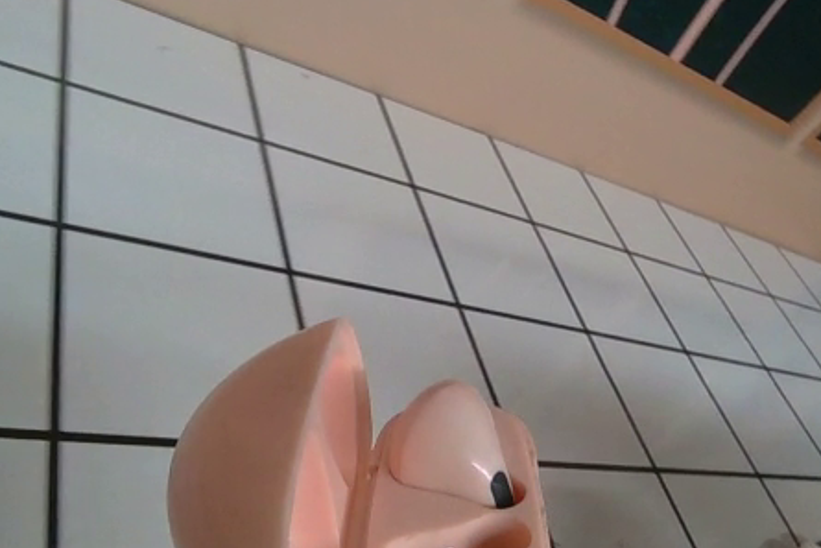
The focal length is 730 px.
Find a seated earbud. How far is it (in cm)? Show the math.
Pixel: (445, 445)
Endpoints: (396, 424), (500, 451)
Size in pixels = sqrt((500 - 396)**2 + (451 - 424)**2) = 107 px
Real size ~ 1.2 cm
Depth = focal length * real size / size in pixels = 730 * 1.2 / 107 = 8.2 cm
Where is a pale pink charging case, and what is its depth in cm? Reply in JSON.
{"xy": [307, 547], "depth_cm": 7.0}
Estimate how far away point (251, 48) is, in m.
0.46
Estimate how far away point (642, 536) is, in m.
0.36
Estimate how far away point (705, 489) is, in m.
0.42
